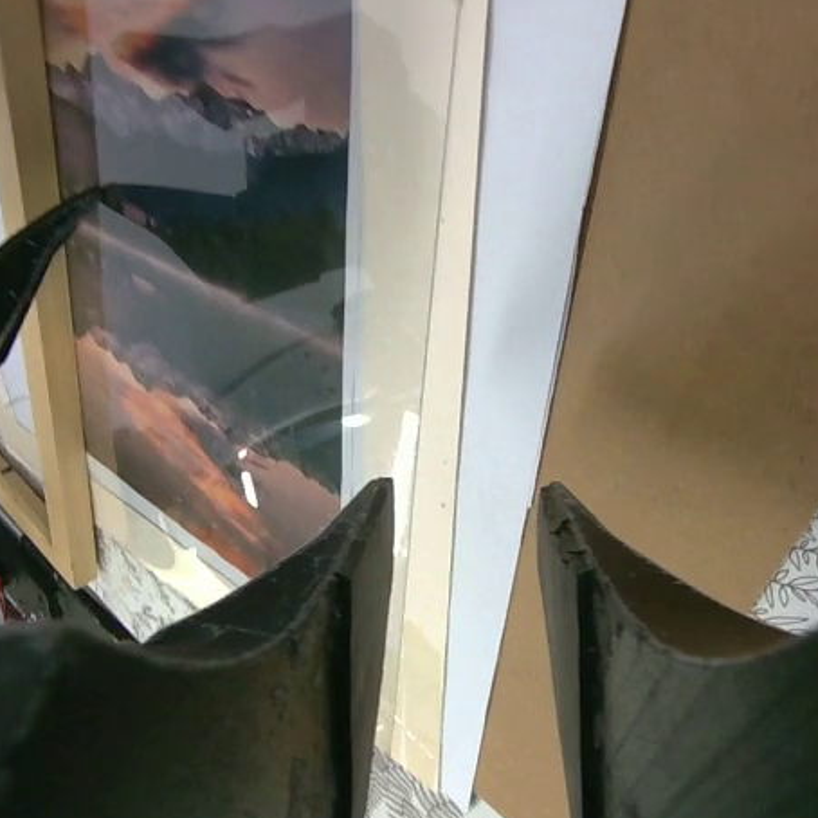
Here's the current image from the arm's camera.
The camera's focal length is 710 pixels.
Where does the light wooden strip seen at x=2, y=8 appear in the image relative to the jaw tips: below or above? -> above
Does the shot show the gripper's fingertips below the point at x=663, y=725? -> no
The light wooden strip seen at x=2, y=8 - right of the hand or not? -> no
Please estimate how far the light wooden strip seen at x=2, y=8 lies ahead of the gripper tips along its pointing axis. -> 0.187 m
